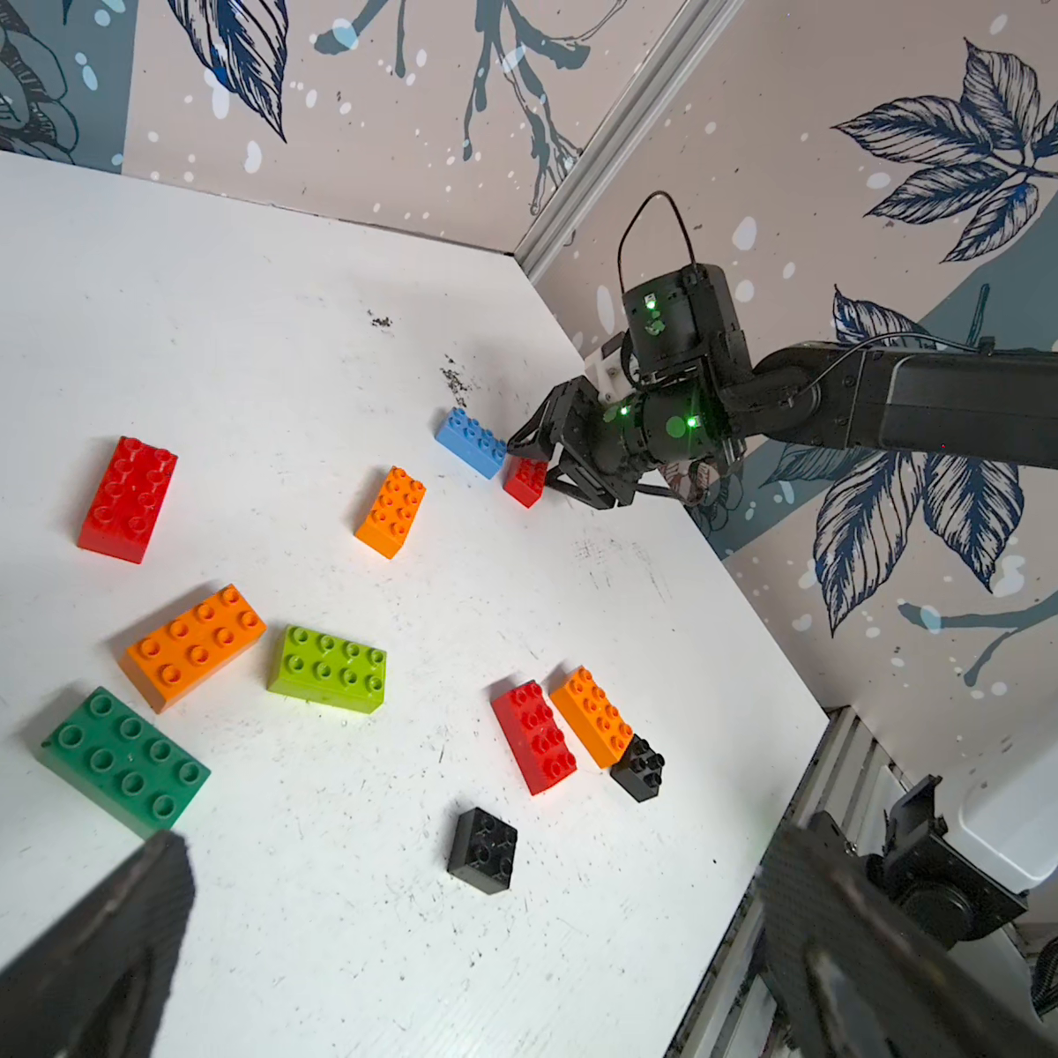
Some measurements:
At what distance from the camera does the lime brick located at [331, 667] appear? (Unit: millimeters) About 343 millimeters from the camera.
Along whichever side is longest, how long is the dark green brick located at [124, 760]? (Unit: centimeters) 6.3 centimeters or so.
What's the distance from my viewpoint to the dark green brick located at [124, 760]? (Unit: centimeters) Roughly 26.2 centimeters from the viewpoint.
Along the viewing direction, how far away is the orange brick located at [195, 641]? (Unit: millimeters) The depth is 306 millimeters.
